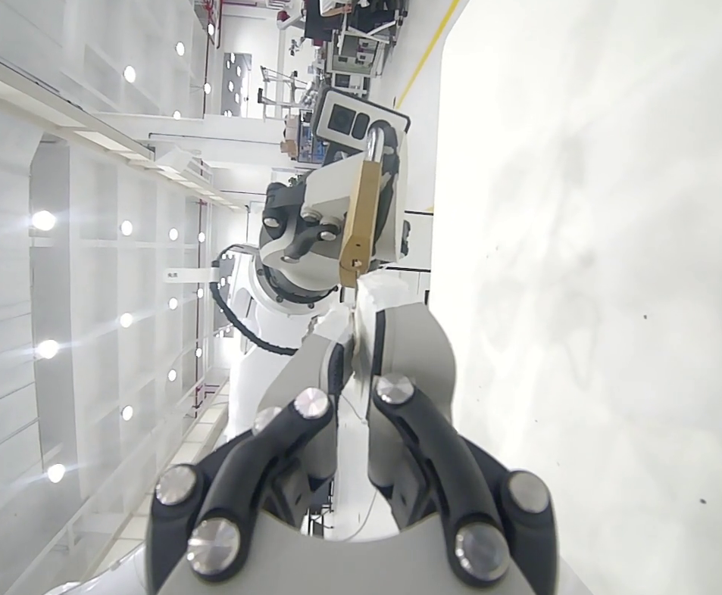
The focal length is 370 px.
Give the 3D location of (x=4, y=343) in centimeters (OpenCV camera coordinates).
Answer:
(-323.7, 41.5, 298.5)

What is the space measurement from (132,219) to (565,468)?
5598mm

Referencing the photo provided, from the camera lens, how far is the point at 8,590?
2.849 metres

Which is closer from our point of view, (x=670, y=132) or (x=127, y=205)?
(x=670, y=132)

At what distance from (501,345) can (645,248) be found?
187 millimetres

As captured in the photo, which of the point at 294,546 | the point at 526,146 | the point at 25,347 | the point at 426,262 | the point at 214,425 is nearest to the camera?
the point at 294,546

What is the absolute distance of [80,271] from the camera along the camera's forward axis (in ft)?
12.562

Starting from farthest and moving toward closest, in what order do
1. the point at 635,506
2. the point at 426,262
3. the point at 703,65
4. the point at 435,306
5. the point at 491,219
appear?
the point at 426,262
the point at 435,306
the point at 491,219
the point at 635,506
the point at 703,65

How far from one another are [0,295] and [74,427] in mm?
1641

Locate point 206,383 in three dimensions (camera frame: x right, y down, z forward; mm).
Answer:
(-2615, 1473, 6126)

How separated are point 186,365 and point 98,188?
3.114 metres

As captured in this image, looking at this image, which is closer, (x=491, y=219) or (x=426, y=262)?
(x=491, y=219)

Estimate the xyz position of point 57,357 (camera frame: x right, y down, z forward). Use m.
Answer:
(-3.203, 0.635, 3.575)

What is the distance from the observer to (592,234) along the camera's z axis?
272 millimetres

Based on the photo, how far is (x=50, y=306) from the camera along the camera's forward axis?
11.429 ft

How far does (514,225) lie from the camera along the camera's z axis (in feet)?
1.238

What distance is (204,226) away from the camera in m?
6.350

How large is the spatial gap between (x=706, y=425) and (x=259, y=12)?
754.4 cm

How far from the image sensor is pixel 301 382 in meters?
0.094

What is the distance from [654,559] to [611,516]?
3.6cm

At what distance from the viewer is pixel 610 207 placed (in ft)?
0.834

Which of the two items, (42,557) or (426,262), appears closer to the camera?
(426,262)

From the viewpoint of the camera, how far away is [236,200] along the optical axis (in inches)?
248.99
